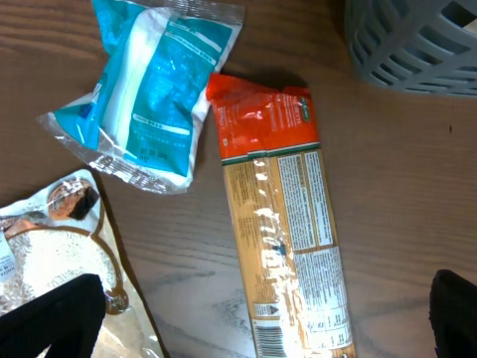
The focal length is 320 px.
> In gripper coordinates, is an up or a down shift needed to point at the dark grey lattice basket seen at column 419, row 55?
up
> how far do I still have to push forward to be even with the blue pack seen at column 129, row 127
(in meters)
0.152 m
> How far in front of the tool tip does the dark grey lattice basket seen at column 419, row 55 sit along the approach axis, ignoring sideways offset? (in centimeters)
10.5 cm
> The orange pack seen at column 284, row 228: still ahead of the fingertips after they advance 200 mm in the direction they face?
no
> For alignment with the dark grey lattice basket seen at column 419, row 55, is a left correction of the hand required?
no
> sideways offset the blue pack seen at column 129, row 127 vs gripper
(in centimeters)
8.8 cm left
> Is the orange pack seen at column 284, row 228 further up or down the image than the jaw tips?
up
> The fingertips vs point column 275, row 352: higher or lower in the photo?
higher
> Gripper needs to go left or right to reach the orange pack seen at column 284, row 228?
right
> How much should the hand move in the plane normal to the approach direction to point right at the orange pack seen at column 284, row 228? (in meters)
0.025 m right; 0.073 m down
